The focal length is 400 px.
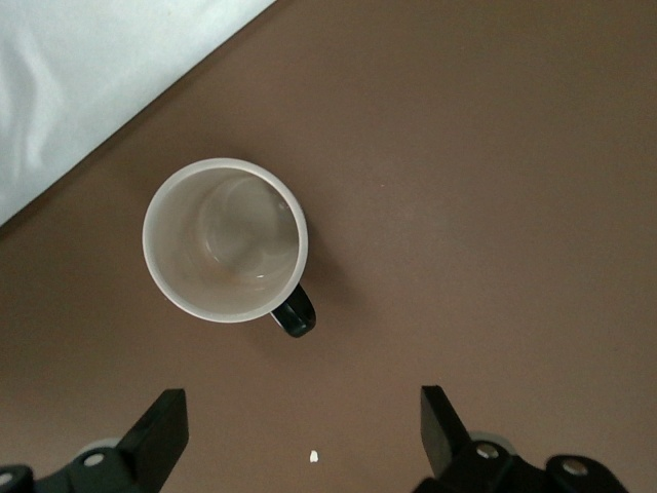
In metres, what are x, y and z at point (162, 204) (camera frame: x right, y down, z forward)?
(-0.103, -0.026, 0.243)

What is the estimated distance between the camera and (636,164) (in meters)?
0.31

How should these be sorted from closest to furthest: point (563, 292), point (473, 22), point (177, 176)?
point (177, 176) < point (473, 22) < point (563, 292)

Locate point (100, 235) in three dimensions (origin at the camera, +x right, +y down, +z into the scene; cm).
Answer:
(-18.2, -1.0, 31.0)

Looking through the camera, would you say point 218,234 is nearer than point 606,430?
Yes

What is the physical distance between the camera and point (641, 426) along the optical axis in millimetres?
335

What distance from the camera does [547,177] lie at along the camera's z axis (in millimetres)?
310

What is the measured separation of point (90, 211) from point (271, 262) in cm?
14.7

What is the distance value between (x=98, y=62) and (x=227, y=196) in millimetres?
137

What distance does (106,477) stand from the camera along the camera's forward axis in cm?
9.6

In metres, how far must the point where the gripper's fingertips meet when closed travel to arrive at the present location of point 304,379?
0.17

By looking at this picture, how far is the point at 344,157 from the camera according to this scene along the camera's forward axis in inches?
12.06

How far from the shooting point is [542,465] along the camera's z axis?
33.7 centimetres

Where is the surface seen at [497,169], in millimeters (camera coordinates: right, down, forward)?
(130, -61, 309)

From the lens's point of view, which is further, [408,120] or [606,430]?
[606,430]

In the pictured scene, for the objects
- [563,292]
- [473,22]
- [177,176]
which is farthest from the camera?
[563,292]

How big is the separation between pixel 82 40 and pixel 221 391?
0.953ft

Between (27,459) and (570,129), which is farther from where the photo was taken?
(27,459)

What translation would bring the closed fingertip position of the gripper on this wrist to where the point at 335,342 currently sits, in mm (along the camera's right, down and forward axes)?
(14, 17, 159)

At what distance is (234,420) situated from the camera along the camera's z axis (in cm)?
32.9

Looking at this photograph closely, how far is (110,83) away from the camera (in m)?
0.30

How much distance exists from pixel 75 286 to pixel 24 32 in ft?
0.63

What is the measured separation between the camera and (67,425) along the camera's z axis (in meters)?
0.33

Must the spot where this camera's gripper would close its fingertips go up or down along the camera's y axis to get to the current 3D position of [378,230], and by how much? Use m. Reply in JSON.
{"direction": "up", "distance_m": 0.074}

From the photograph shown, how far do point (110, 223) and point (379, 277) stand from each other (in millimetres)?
216

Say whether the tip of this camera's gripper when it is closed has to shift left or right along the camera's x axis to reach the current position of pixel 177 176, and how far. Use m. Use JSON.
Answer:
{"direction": "left", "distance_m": 0.082}

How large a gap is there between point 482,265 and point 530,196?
0.214 ft
